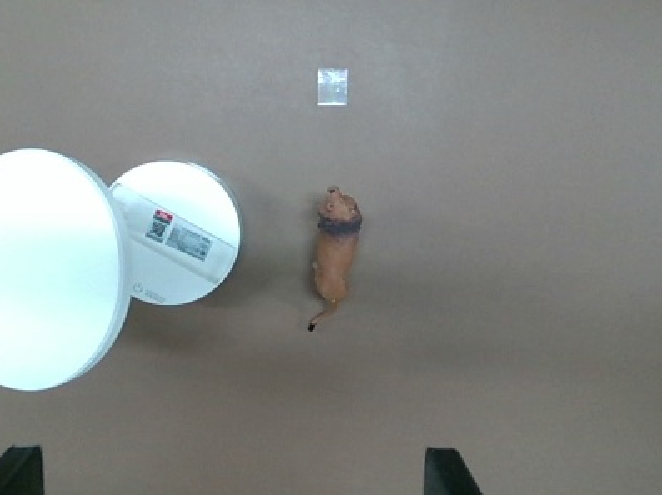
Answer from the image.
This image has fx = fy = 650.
Question: What movement along the gripper's own three axes takes its tips to the lion statue located at 334,257? No need to be exact.
Answer: Approximately 54 millimetres right, 3 millimetres up and 334 millimetres forward.

